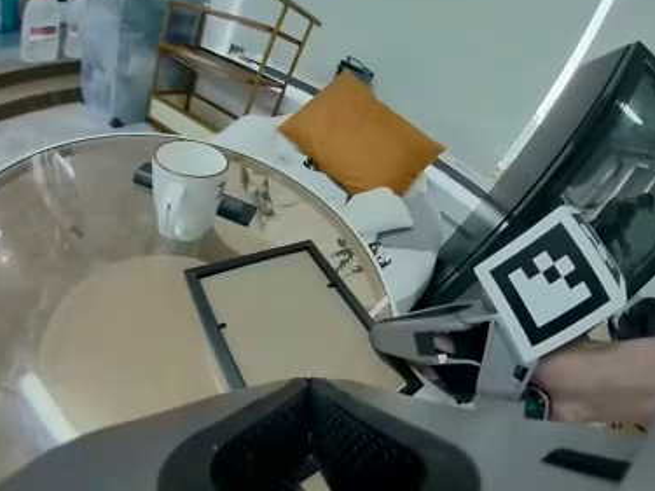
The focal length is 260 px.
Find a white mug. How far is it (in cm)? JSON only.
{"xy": [189, 186], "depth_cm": 23.0}
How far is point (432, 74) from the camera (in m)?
1.04
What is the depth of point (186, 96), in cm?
140.6
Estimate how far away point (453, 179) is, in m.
1.26
